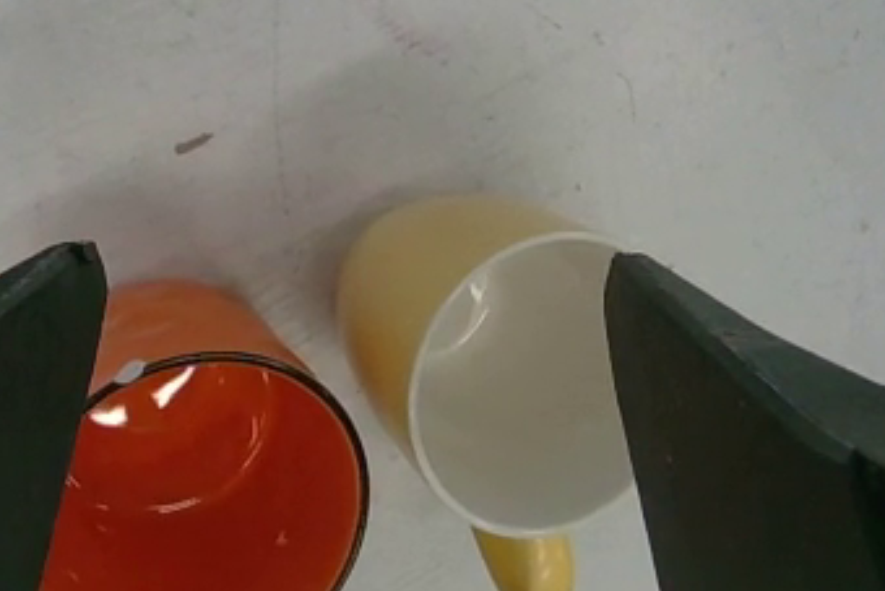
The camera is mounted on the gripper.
The z-distance from the camera to the yellow mug is 0.354 meters.
